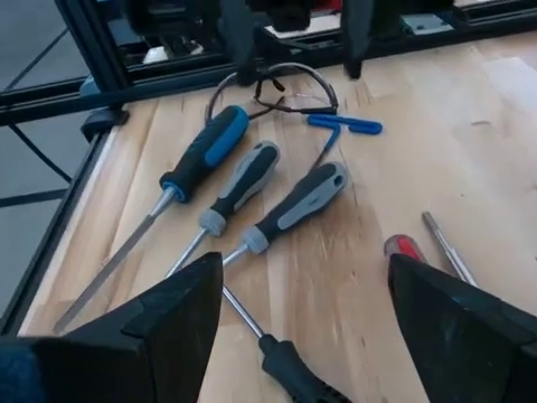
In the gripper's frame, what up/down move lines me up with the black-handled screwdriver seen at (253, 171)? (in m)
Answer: down 0.027 meters
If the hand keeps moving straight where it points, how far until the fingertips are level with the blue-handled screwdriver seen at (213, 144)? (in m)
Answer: approx. 0.239 meters
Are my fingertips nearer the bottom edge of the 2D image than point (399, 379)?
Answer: no
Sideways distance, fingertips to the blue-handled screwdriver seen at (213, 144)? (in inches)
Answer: left 2.7 inches
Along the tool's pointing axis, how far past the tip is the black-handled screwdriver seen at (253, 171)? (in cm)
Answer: approx. 20.0 centimeters
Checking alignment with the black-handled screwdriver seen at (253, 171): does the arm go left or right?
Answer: left
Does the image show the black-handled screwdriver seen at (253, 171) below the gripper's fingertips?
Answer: no
